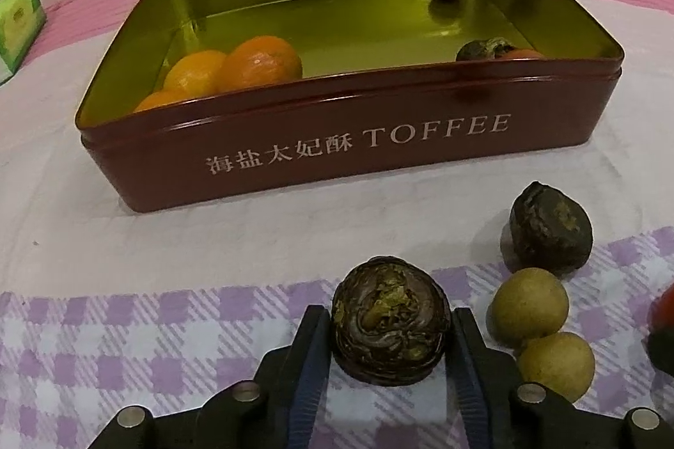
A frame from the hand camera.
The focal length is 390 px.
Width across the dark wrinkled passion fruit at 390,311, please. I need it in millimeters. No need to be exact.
In reality, the dark wrinkled passion fruit at 390,311 is 35 millimetres wide.
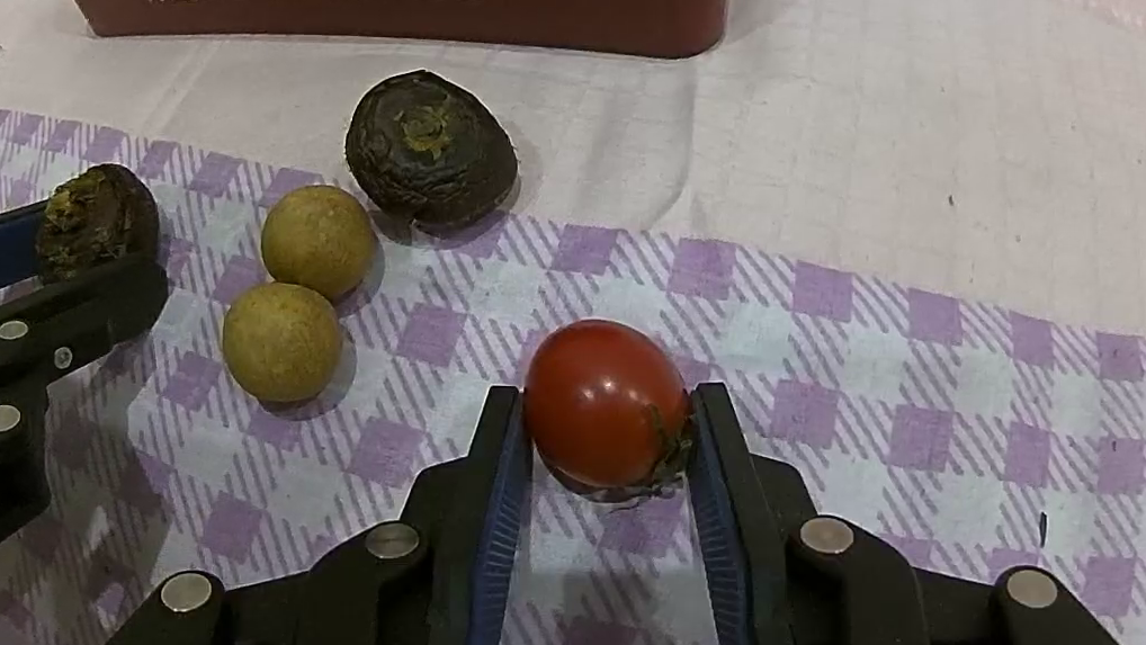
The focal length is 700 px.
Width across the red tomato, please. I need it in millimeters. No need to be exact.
In reality, the red tomato is 27 millimetres wide.
